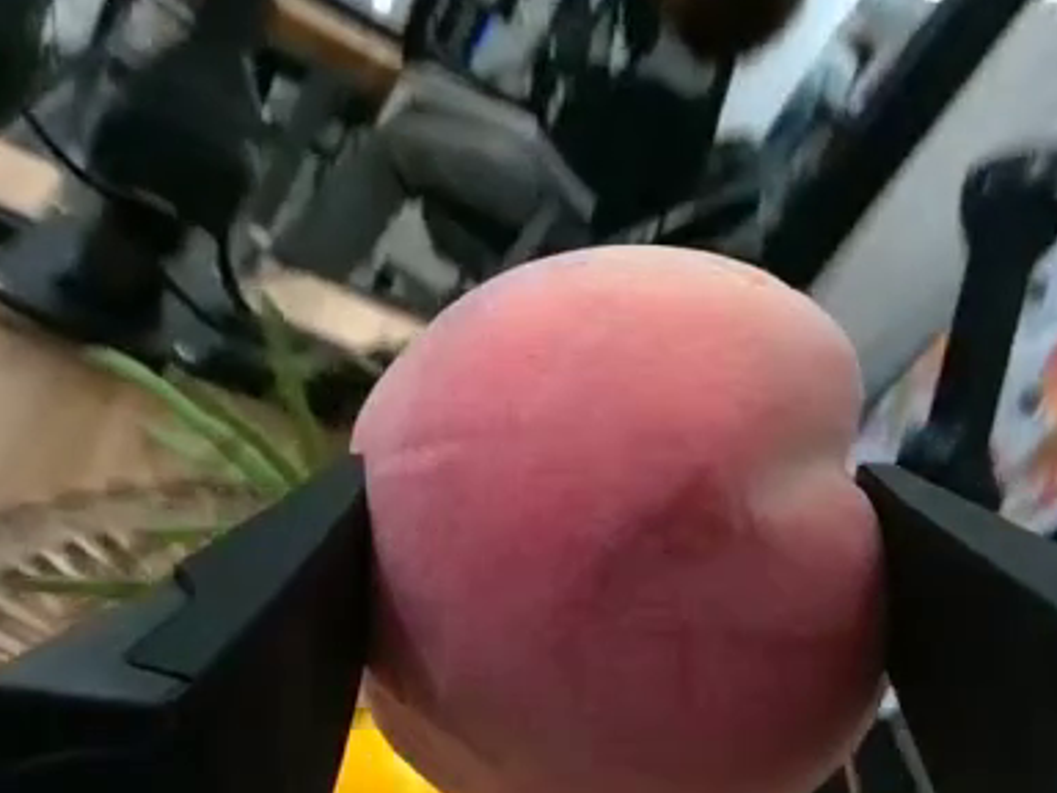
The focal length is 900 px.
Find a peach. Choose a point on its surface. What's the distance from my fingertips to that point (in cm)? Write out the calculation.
Where the fingertips would meet: pixel (636, 507), depth ≈ 11.0 cm
Peach: pixel (623, 686), depth ≈ 8.4 cm
Forward = object depth − fingertip depth = 8.4 − 11.0 = -2.6 cm
Right of the fingertips ≈ -0.4 cm
Down from the fingertips ≈ 1.2 cm
Total distance = √(forward² + right² + down²) = √((-2.6)² + (-0.4)² + 1.2²) = 2.9 cm
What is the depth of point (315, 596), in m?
0.079
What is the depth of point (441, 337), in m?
0.100
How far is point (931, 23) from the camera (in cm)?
50.7
